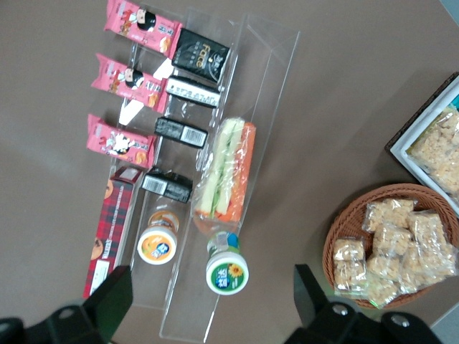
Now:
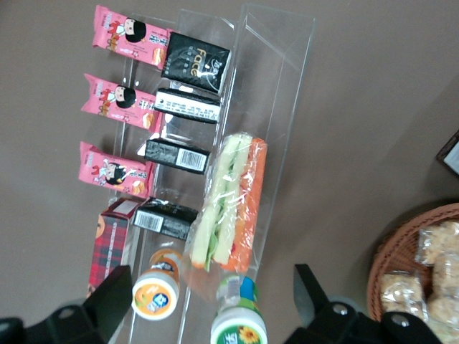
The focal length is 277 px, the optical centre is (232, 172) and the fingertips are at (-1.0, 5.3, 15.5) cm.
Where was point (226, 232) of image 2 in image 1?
[225, 192]
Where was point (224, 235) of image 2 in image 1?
[223, 194]
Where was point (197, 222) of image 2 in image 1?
[203, 184]
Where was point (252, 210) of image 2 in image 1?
[244, 177]
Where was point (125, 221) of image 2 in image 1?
[130, 185]
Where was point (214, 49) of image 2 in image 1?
[217, 46]
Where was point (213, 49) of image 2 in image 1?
[216, 45]
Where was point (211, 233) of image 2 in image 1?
[214, 192]
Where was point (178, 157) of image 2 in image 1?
[183, 134]
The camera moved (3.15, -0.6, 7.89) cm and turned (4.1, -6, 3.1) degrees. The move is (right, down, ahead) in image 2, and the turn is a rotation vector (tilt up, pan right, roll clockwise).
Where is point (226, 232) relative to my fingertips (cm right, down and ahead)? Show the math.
Same point in image 1: (225, 192)
Lens distortion: small
With the camera's turn undone = (225, 192) rotated by (-4.1, 6, -3.1) degrees = (256, 212)
Shift in x = 256 - 226 = 30 px
Pixels from centre = 256 - 232 = 24 px
Depth = (focal length · move right - pixels from centre · move ahead) / shift = (277 · 3.15 - 24 · 7.89) / 30 = (872.55 - 189.36) / 30 = 683.19 / 30 = 22.8 cm
Right of the camera = (x - centre x) · depth / focal length = (226 - 232) · 22.8 / 277 = -0.5 cm
Down from the camera = (y - centre y) · depth / focal length = (232 - 172) · 22.8 / 277 = 4.9 cm
Offset = (right, down, depth) - fingertips = (-0.5, 4.9, 22.8) - (-1.0, 5.3, 15.5) = (0.5, -0.4, 7.3) cm
Between the fingers? no
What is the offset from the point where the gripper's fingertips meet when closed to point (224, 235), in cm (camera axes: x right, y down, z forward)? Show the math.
Same point in image 1: (223, 194)
Lens distortion: small
With the camera's turn undone = (223, 194) rotated by (-4.1, 6, -3.1) degrees = (254, 214)
Shift in x = 254 - 224 = 30 px
Pixels from centre = 254 - 232 = 22 px
Depth = (focal length · move right - pixels from centre · move ahead) / shift = (277 · 3.15 - 22 · 7.89) / 30 = (872.55 - 173.58) / 30 = 698.97 / 30 = 23.3 cm
Right of the camera = (x - centre x) · depth / focal length = (224 - 232) · 23.3 / 277 = -0.7 cm
Down from the camera = (y - centre y) · depth / focal length = (235 - 172) · 23.3 / 277 = 5.3 cm
Offset = (right, down, depth) - fingertips = (-0.7, 5.3, 23.3) - (-1.0, 5.3, 15.5) = (0.3, 0.0, 7.8) cm
Between the fingers? no
